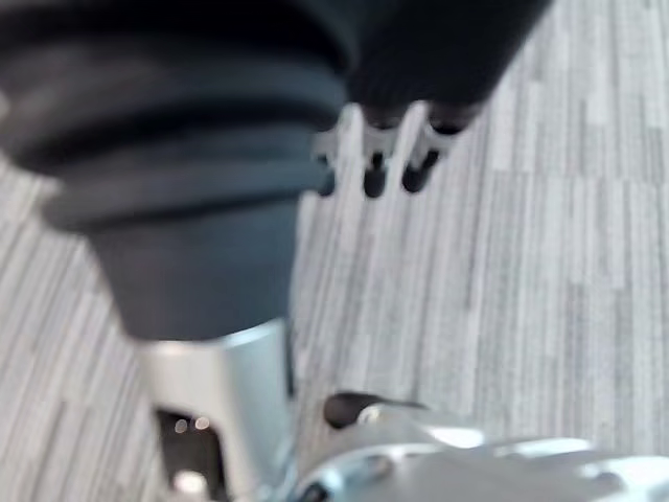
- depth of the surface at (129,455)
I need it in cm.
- About 55.7 cm.
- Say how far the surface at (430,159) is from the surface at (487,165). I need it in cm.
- About 52.3 cm.
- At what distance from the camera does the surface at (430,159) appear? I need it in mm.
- About 152 mm.
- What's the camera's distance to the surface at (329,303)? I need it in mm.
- About 570 mm.
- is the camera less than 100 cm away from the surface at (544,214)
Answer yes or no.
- Yes.
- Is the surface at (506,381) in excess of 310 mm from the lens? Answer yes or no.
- Yes.
